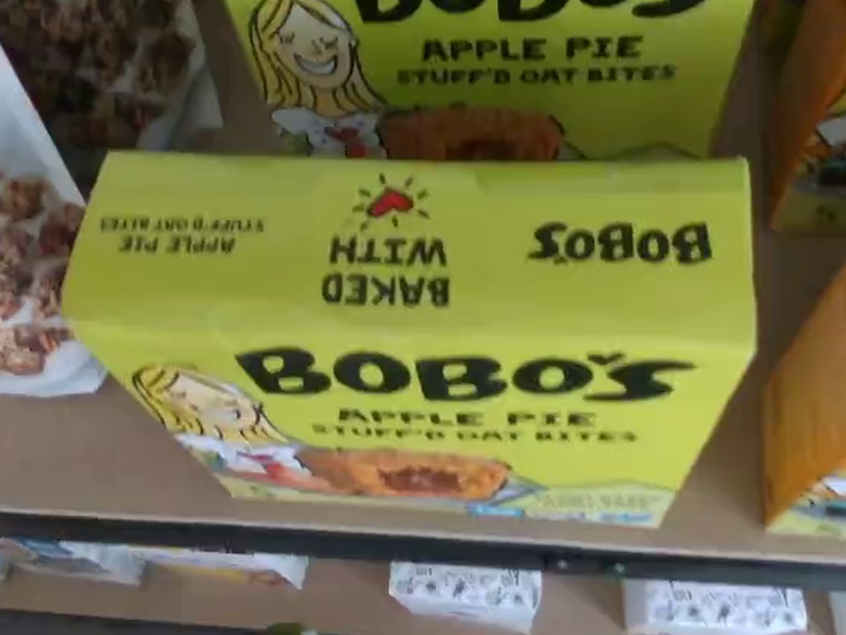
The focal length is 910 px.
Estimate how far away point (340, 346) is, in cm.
20.7
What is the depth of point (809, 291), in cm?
34.7
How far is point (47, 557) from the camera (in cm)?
88.6
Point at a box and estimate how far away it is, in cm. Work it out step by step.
Pixel: (481, 337)
Endpoints: (79, 335), (752, 343)
Size in the image = sqrt((752 - 79)**2 + (343 - 335)**2) = 673 px
True size ~ 15.1 cm
Depth = focal length * true size / size in the image = 910 * 15.1 / 673 = 20.4 cm
